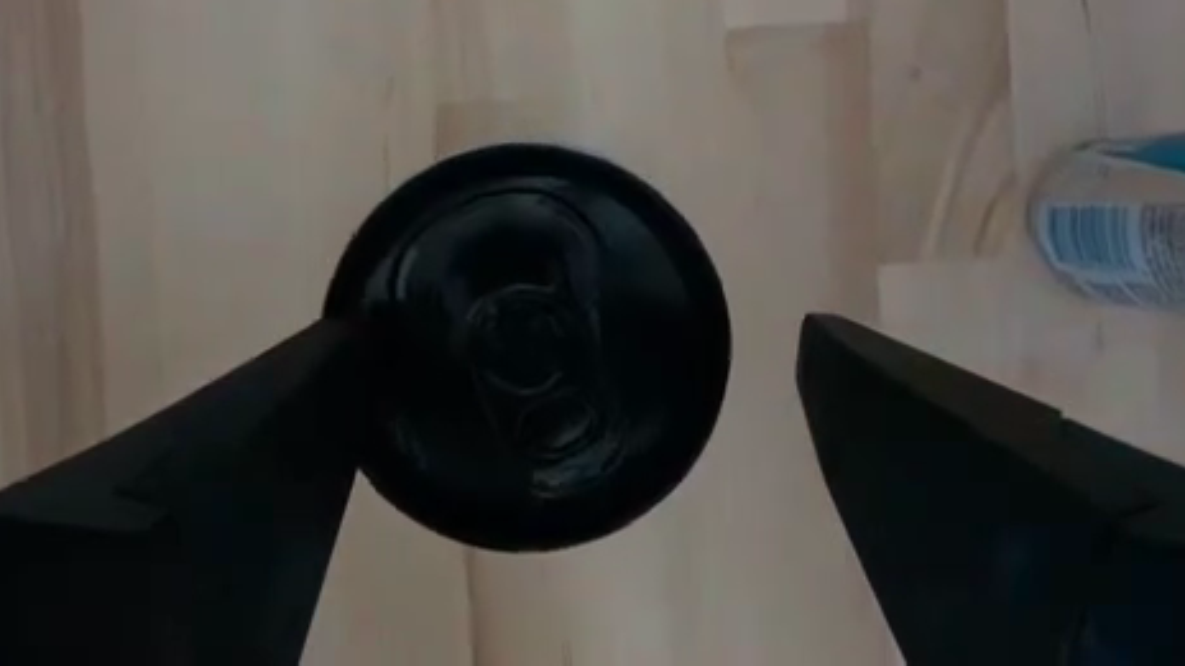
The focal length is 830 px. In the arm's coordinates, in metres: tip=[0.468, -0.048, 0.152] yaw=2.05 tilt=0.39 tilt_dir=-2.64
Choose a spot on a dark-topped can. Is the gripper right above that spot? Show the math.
Dark-topped can: pixel (529, 348)
Spot straight below the gripper: (600, 359)
Gap right in the picture ~ -0.009 m
Gap up in the picture ~ 0.002 m
Picture right, in the arm's axes = (cos(yaw), sin(yaw)) = (cos(2.05), sin(2.05)) = (-0.461, 0.887)
Picture up, in the arm's axes = (-sin(yaw), cos(yaw)) = (-0.887, -0.461)
Move = gap right * picture right + gap up * picture up = -0.009 * (-0.461, 0.887) + 0.002 * (-0.887, -0.461) = (0.002, -0.009) m
New position = tip + move = (0.468, -0.048) + (0.002, -0.009) = (0.470, -0.057) m
Length of the move = sqrt(0.002**2 + (-0.009)**2) = 0.009 m
Lined up (within 0.02 m)? 0.009 < 0.02, so yes
